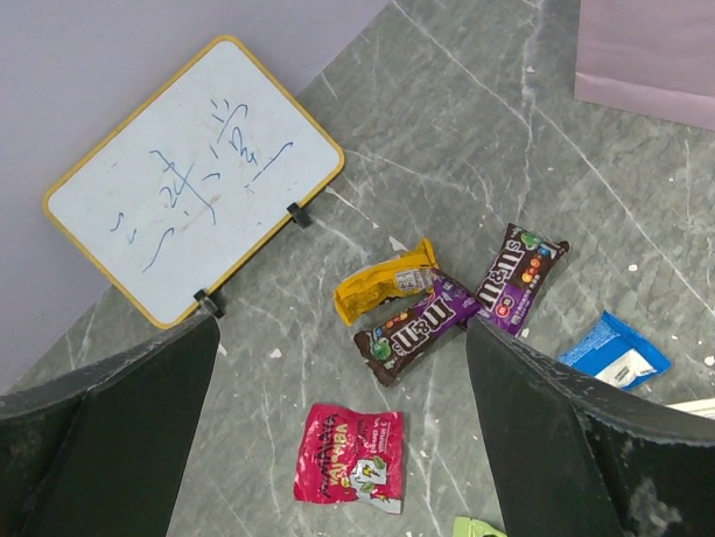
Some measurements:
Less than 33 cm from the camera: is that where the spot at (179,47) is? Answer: no
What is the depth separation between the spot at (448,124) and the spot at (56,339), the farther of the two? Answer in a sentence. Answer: Measured from the camera, the spot at (56,339) sits behind the spot at (448,124) by 9.0 cm.
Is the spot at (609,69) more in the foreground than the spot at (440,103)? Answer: yes
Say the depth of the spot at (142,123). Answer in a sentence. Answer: In camera coordinates, the spot at (142,123) has a depth of 52.8 cm.
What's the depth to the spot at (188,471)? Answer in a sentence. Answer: From the lens, the spot at (188,471) is about 48.3 cm away.
